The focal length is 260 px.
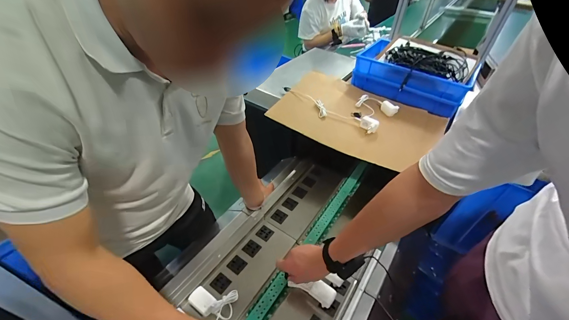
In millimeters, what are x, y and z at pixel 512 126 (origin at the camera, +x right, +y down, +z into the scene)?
(254, -37, 286)

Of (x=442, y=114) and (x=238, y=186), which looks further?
(x=442, y=114)

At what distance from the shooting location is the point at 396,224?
45.4cm

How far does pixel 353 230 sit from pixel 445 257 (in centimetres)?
60.3

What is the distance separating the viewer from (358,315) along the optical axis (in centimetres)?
64.7

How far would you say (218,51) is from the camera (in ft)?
1.40

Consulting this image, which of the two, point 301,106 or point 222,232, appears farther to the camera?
point 301,106

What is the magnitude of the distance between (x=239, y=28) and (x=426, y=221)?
42.6 centimetres

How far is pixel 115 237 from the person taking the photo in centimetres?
56.1

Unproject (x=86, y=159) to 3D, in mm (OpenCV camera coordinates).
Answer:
(-263, -1, 349)

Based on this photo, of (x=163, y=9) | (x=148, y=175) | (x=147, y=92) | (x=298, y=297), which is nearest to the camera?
(x=163, y=9)

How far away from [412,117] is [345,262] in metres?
0.68

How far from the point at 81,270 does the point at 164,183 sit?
0.603ft

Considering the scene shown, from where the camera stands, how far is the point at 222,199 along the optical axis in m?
1.64

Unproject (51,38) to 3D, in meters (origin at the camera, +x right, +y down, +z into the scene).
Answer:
(-0.251, -0.131, 0.284)

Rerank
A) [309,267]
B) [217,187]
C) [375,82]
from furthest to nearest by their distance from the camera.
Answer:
[217,187] → [375,82] → [309,267]

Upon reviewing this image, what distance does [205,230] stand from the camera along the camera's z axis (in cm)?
84.9

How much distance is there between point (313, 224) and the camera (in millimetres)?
797

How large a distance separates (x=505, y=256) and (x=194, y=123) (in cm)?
64.4

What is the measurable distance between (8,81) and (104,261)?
0.899 feet

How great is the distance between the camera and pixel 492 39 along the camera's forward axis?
1.17 metres

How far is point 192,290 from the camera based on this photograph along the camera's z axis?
629 millimetres
